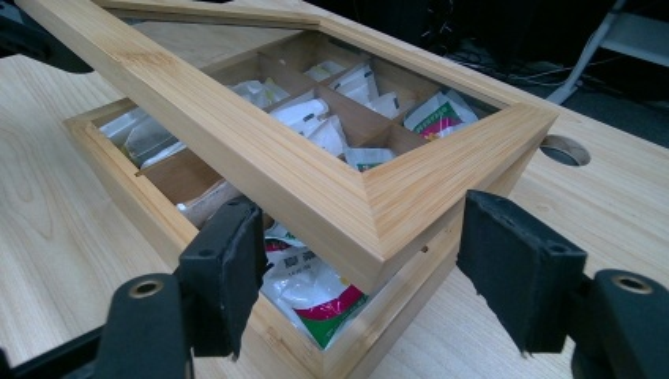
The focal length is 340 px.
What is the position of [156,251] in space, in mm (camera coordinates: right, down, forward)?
(-121, 43, 233)

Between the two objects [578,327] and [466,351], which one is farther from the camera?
[466,351]

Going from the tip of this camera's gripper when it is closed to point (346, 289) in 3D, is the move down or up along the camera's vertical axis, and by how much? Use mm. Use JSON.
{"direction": "down", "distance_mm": 42}

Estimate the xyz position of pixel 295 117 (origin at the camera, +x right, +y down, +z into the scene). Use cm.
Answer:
(-2.7, -5.0, 24.2)

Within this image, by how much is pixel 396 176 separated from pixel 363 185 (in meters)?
0.014

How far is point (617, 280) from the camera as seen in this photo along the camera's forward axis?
0.062m

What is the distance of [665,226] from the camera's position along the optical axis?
27.9cm

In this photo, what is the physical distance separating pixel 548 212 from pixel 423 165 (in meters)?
0.223

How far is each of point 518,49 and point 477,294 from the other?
1618mm

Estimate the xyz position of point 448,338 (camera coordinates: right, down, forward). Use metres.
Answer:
(0.070, 0.091, 0.208)

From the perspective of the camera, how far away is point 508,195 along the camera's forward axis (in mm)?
295

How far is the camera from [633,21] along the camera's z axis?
4.750 ft

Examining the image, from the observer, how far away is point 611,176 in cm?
32.1

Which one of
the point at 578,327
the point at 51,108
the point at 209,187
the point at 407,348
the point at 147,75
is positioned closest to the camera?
the point at 578,327

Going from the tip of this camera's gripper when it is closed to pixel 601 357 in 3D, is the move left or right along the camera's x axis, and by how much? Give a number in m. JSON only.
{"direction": "right", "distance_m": 0.038}

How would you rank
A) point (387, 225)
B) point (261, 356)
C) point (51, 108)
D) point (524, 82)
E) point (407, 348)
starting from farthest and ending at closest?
point (524, 82)
point (51, 108)
point (407, 348)
point (261, 356)
point (387, 225)

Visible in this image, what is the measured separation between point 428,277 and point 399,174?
0.069 meters

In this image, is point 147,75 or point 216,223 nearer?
point 216,223

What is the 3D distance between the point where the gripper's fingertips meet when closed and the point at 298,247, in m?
0.058

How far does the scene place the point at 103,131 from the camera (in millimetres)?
213

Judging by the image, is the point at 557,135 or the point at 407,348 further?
the point at 557,135

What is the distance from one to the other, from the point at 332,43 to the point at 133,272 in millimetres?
252

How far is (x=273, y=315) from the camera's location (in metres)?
0.136

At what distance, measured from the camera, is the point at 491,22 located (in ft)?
5.695

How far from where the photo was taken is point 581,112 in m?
1.623

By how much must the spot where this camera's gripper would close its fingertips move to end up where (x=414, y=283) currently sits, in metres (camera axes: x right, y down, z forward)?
(0.026, 0.035, 0.038)

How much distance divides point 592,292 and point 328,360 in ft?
0.300
